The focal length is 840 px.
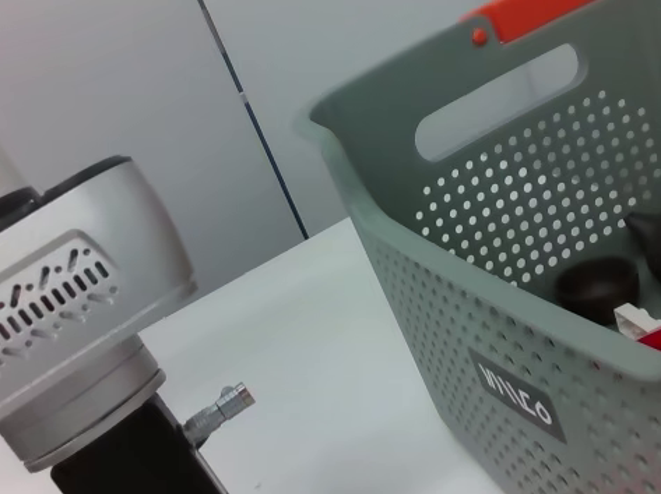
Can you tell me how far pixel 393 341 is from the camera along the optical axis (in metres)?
0.575

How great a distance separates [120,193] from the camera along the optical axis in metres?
0.260

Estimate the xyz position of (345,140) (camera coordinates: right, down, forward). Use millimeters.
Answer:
(8, -56, 439)

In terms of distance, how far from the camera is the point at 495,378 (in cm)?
32.1

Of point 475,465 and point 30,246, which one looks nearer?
point 30,246

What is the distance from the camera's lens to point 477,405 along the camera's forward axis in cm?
36.1

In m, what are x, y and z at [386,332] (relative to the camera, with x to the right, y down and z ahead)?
(0.039, 0.060, 0.588)

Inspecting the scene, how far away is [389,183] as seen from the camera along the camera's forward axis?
1.497ft

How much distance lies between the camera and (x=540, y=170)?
0.495m

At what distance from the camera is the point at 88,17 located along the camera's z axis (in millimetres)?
794

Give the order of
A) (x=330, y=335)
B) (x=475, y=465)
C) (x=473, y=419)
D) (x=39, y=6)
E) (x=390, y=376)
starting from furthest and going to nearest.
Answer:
(x=39, y=6) > (x=330, y=335) > (x=390, y=376) > (x=475, y=465) > (x=473, y=419)

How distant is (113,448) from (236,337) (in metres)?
0.391

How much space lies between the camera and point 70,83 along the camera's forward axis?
0.802m

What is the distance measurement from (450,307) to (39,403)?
0.152 meters

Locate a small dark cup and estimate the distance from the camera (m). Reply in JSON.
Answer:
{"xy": [596, 289], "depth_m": 0.501}

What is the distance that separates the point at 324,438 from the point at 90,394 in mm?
259

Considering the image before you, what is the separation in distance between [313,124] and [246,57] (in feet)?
1.610

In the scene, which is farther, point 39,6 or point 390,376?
point 39,6
